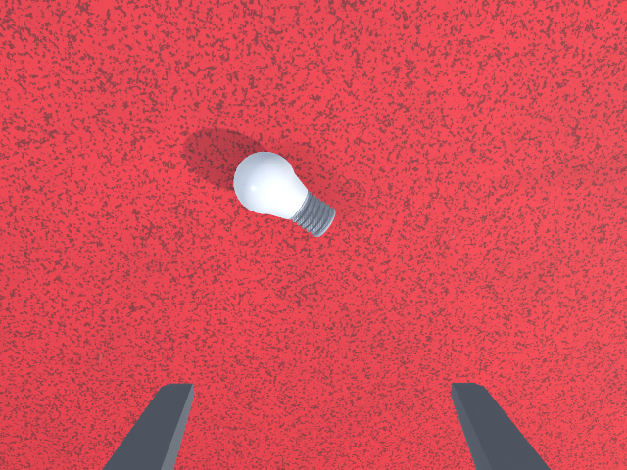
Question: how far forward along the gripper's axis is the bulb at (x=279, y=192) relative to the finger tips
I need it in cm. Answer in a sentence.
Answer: Along where the gripper points, the separation between its tips and the bulb at (x=279, y=192) is 10.7 cm.

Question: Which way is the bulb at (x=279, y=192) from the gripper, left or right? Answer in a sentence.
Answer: Compared with the jaws, the bulb at (x=279, y=192) is off to the left.

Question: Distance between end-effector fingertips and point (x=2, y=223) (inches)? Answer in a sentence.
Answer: From the end effector fingertips to point (x=2, y=223) it is 7.9 in.

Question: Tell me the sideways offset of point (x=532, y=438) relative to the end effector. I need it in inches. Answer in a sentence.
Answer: Relative to the jaws, the side-to-side position of point (x=532, y=438) is 5.7 in right.

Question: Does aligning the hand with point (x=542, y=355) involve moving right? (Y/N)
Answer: Y

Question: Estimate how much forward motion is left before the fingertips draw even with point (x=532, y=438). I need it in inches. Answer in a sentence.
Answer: The along-axis distance from the fingertips to point (x=532, y=438) works out to 5.8 in.

